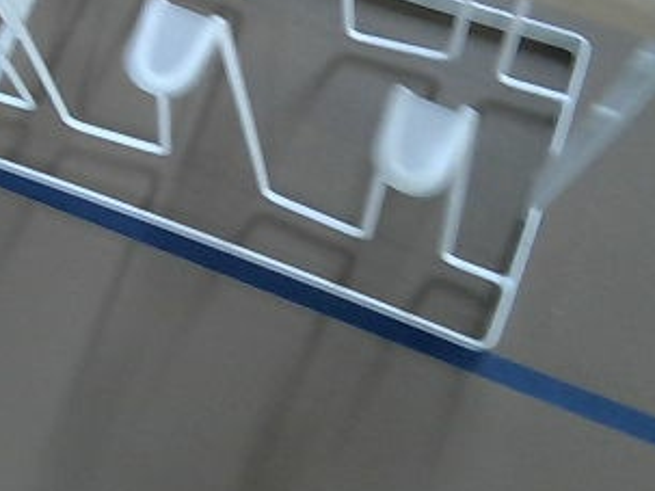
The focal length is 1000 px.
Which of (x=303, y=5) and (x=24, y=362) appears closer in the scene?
(x=24, y=362)

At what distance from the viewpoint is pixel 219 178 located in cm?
40.5

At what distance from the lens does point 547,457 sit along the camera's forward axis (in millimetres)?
392

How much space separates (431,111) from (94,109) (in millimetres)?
199

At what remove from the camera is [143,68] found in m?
0.249

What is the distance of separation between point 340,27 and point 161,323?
14.4 cm

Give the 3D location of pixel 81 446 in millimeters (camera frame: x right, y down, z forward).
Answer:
(-96, 79, 386)

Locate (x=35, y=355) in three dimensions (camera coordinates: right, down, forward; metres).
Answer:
(-0.116, 0.045, 0.392)

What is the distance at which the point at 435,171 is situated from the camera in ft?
0.816

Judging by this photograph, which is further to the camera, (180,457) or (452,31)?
(452,31)

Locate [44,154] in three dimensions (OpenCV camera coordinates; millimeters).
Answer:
(-118, -38, 405)

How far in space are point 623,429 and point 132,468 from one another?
18.5 centimetres

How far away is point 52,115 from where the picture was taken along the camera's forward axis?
1.334ft

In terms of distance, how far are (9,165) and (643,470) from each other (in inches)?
10.69

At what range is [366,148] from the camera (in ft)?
1.344

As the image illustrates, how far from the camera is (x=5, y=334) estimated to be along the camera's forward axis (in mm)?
393

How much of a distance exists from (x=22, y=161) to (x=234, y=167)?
0.089 metres

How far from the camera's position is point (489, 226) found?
0.406 m

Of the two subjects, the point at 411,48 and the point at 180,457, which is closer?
the point at 180,457

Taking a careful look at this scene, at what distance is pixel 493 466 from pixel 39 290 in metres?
0.188

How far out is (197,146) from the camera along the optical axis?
0.407 m
